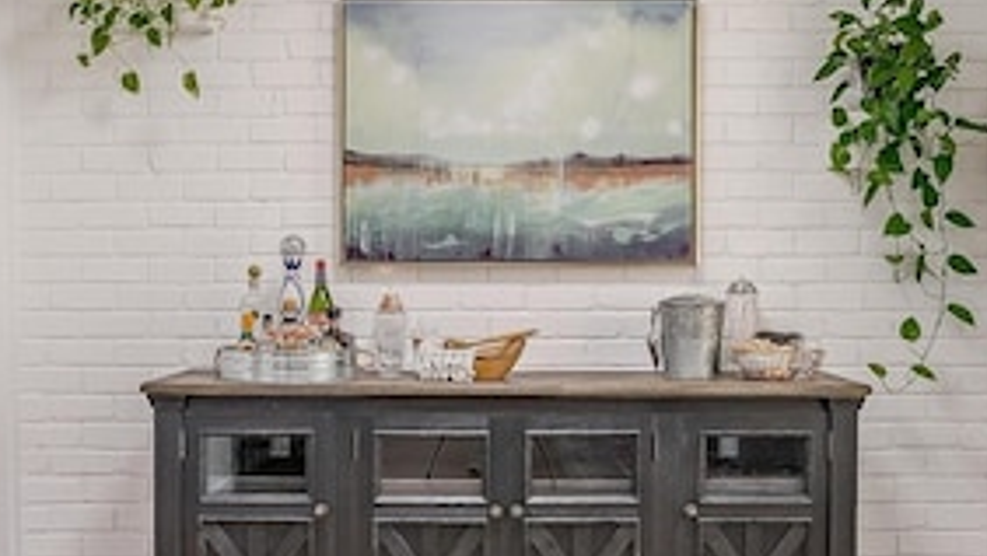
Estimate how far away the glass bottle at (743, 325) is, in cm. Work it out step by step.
Edge pixels: (736, 279), (732, 372)
True size ~ 27.8 cm
Apparent size = sqrt((736 - 732)**2 + (372 - 279)**2) = 93 px
Focal length ~ 1240 px
Distance = focal length * true size / apparent size = 1240 * 27.8 / 93 = 370.7 cm
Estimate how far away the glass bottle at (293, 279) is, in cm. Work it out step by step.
Edge pixels: (292, 233), (292, 323)
True size ~ 27.0 cm
Apparent size = 323 - 233 = 90 px
Distance = focal length * true size / apparent size = 1240 * 27.0 / 90 = 372.0 cm
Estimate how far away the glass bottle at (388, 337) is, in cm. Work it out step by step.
Edge pixels: (391, 290), (390, 374)
True size ~ 24.3 cm
Apparent size = sqrt((391 - 390)**2 + (374 - 290)**2) = 84 px
Distance = focal length * true size / apparent size = 1240 * 24.3 / 84 = 358.7 cm
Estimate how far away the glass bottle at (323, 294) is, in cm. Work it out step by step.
Edge pixels: (324, 259), (324, 336)
True size ~ 22.7 cm
Apparent size = 336 - 259 = 77 px
Distance = focal length * true size / apparent size = 1240 * 22.7 / 77 = 365.6 cm
